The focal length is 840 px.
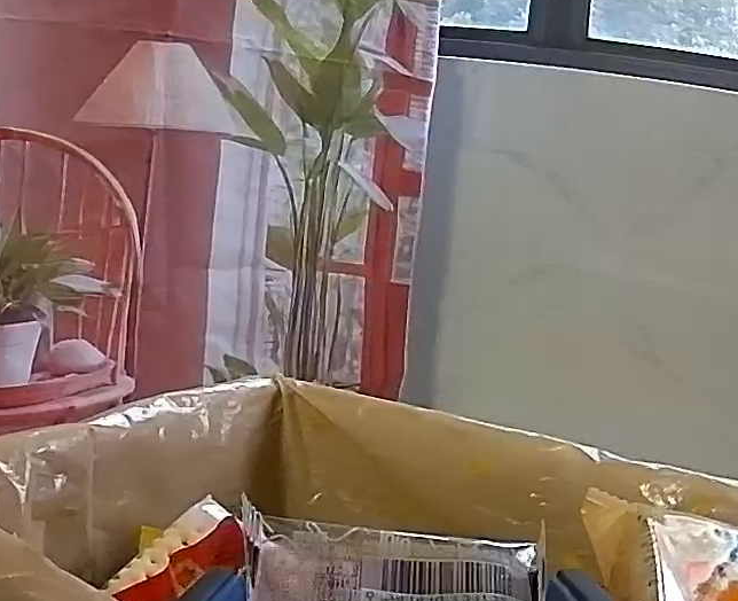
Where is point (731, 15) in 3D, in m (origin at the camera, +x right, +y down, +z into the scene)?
(0.659, -0.536, 1.414)

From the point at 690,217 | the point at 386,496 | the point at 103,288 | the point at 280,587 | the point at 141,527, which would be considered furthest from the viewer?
the point at 690,217

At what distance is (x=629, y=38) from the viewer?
1.502 metres

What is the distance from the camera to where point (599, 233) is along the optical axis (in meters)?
1.432

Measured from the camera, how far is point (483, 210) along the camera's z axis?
1.515 metres

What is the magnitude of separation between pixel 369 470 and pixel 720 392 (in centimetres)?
119.9

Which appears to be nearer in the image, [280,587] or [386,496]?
[280,587]

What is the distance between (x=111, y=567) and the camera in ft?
0.911

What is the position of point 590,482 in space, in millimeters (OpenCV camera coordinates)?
(78, 63, 290)

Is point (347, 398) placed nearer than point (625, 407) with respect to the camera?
Yes

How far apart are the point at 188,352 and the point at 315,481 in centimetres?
84.1

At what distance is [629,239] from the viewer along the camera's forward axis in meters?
1.412

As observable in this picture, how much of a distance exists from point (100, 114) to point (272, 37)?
269 millimetres

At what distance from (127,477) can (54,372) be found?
817 mm

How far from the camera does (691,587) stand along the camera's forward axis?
0.508 ft

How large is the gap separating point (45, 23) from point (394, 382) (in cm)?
78.2

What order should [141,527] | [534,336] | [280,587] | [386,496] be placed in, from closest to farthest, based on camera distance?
1. [280,587]
2. [141,527]
3. [386,496]
4. [534,336]

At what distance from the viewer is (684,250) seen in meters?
1.373

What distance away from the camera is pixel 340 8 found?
1.196 m

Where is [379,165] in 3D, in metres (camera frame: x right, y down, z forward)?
(0.016, -0.207, 1.301)

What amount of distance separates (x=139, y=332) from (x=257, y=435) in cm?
79.9

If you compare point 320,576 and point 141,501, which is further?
point 141,501

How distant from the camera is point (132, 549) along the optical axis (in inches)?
11.34
